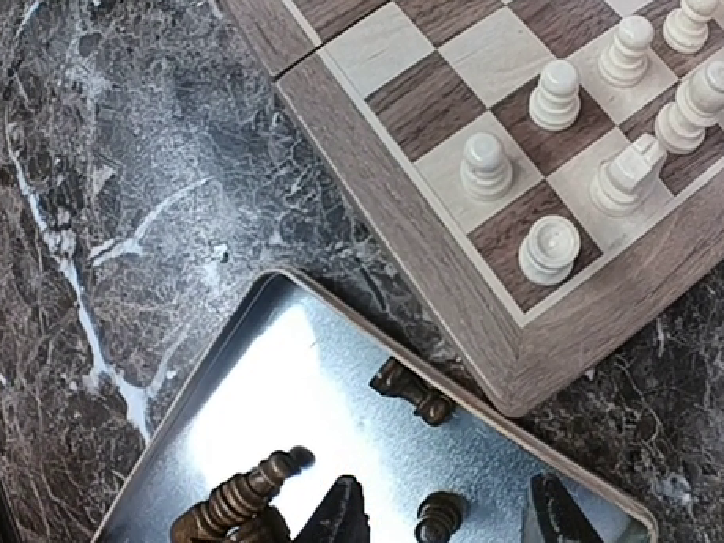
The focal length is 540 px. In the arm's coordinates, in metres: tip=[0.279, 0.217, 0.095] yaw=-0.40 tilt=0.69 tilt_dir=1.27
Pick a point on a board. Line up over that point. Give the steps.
Board: at (414, 0)
Spot straight below the gripper: (467, 436)
Error right in the image ≈ -0.015 m
Error up in the image ≈ 0.153 m
Image right, in the arm's axes = (cos(yaw), sin(yaw)) = (cos(-0.40), sin(-0.40)) = (0.921, -0.389)
Image up, in the arm's axes = (-sin(yaw), cos(yaw)) = (0.389, 0.921)
Move = error right × image right + error up × image up = -0.015 × (0.921, -0.389) + 0.153 × (0.389, 0.921) = (0.046, 0.147) m
Target = tip + move = (0.279, 0.217) + (0.046, 0.147) = (0.325, 0.364) m
Length of the move = √(0.046² + 0.147²) = 0.154 m
Lined up to begin with (within 0.02 m)? 0.154 ≥ 0.02, so no
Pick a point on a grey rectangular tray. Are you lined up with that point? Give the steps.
Grey rectangular tray: at (280, 381)
Spot straight below the gripper: (467, 436)
Error right in the image ≈ -0.068 m
Error up in the image ≈ 0.018 m
Image right, in the arm's axes = (cos(yaw), sin(yaw)) = (cos(-0.40), sin(-0.40)) = (0.921, -0.389)
Image up, in the arm's axes = (-sin(yaw), cos(yaw)) = (0.389, 0.921)
Move = error right × image right + error up × image up = -0.068 × (0.921, -0.389) + 0.018 × (0.389, 0.921) = (-0.056, 0.043) m
Target = tip + move = (0.279, 0.217) + (-0.056, 0.043) = (0.223, 0.260) m
Length of the move = √((-0.056)² + 0.043²) = 0.071 m
Lined up (within 0.02 m)? 0.071 ≥ 0.02, so no
